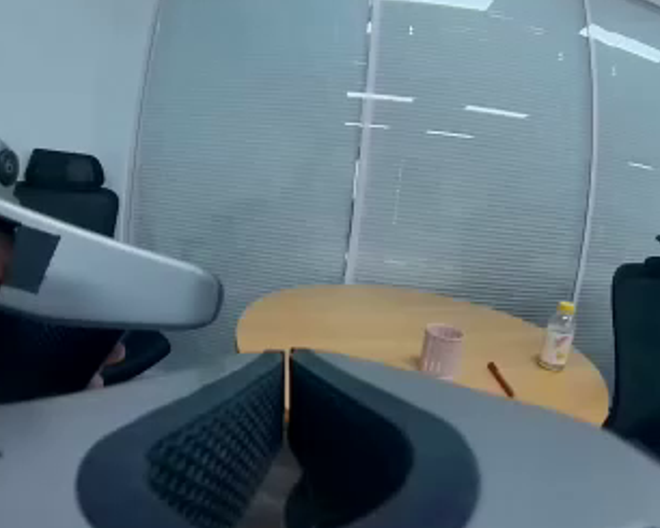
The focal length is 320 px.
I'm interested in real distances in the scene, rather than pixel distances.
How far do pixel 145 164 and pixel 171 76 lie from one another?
0.45m

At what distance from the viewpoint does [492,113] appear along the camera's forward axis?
1.26 m

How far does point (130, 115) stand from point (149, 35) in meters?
0.42

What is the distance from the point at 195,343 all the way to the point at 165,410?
1.64 metres

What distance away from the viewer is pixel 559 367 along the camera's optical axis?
0.77m

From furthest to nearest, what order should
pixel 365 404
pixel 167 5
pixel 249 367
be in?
1. pixel 167 5
2. pixel 249 367
3. pixel 365 404

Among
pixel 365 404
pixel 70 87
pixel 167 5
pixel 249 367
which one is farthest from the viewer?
pixel 167 5

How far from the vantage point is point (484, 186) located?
1339mm

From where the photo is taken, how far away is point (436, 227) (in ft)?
4.55

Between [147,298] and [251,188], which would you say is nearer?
[147,298]

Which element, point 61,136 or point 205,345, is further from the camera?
point 205,345

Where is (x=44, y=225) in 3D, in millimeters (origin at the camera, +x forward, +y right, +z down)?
(72, -80, -7)

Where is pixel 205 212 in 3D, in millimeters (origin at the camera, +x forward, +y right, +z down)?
(1386, -558, -221)

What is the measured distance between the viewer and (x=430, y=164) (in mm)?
1326

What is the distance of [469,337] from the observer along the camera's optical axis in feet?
3.13

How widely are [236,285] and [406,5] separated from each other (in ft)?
4.92

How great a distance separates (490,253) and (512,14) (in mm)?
1107

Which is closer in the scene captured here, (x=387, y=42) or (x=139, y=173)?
(x=387, y=42)

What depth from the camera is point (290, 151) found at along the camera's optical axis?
131.8 cm

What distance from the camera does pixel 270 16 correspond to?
3.826 feet

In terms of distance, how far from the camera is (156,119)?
4.209 feet

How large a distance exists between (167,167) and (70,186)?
45.1 cm

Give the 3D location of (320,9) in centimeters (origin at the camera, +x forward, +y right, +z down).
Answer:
(116.0, -1.2, -111.2)
